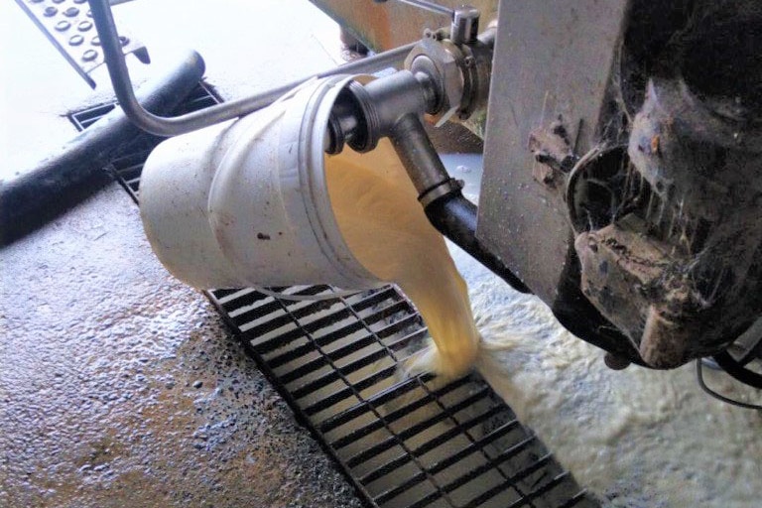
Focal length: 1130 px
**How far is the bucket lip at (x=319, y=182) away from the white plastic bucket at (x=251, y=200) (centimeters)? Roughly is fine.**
Measured in 3D, the distance from the bucket lip at (x=319, y=182) to the white plastic bucket at (x=251, y=200) is 14 cm.

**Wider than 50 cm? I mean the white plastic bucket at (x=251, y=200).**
Nope.

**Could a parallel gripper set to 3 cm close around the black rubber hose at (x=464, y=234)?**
Nope.

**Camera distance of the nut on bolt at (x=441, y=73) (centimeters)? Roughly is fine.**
The nut on bolt at (x=441, y=73) lies at roughly 176 cm from the camera.

